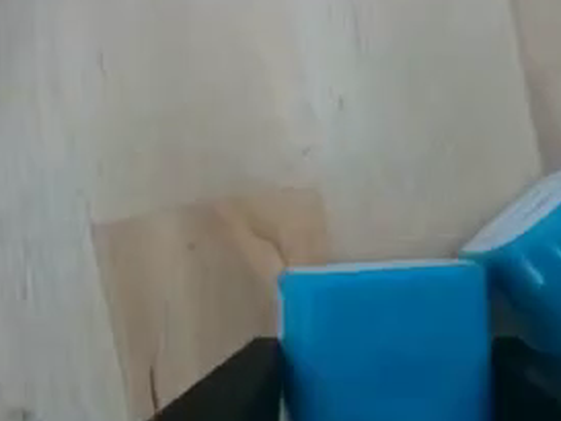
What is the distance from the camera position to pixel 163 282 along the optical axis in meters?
0.124

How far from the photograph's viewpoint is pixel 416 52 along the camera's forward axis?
0.414 feet

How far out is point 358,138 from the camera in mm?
125

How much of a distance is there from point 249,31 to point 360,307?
0.059m

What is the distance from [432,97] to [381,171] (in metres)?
0.017

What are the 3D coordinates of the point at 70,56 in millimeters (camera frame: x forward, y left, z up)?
(125, 38, 28)

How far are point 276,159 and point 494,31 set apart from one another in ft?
0.159

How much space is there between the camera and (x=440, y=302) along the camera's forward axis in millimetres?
93

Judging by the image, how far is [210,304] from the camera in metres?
0.124

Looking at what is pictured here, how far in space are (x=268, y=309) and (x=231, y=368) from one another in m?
0.033

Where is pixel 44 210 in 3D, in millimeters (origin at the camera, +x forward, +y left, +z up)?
(124, 42, 0)

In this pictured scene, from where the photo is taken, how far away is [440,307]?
9.3cm

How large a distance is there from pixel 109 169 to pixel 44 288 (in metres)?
0.025

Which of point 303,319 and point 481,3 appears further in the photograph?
point 481,3

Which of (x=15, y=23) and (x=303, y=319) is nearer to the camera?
(x=303, y=319)

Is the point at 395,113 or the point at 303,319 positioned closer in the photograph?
the point at 303,319

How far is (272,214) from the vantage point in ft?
0.409

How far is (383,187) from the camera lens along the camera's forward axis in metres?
0.125

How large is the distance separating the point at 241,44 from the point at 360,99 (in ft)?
0.080

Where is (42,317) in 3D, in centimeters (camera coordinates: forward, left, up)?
(12.3, 4.3, -2.0)

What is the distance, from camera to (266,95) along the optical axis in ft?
0.411
